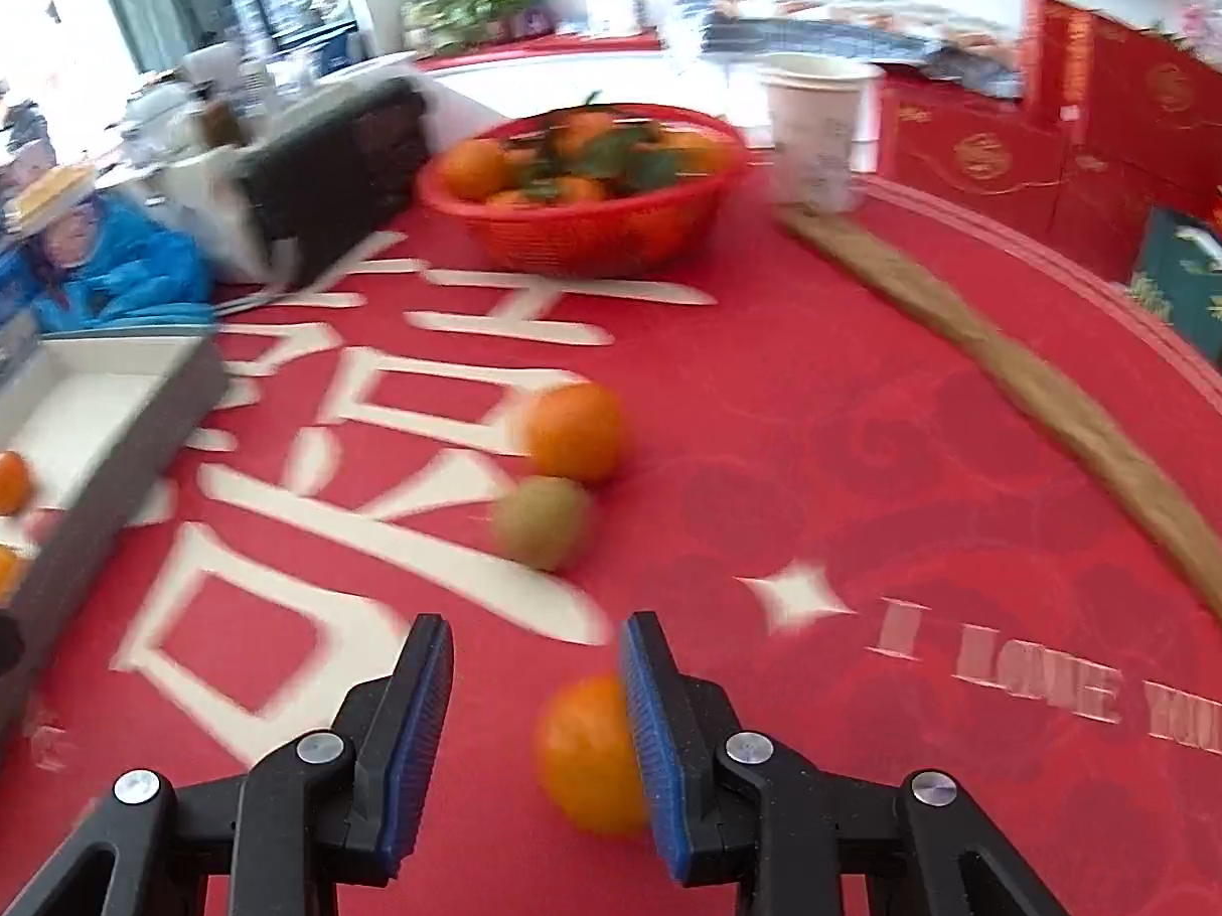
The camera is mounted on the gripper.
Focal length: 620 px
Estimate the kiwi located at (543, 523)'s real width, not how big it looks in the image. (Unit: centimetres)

2.8 cm

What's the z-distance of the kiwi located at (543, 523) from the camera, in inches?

6.7 in

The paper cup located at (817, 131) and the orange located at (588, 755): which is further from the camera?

The paper cup

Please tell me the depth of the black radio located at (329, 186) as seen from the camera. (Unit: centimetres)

32.8 cm

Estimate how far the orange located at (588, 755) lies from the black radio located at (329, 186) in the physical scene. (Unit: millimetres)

341 mm

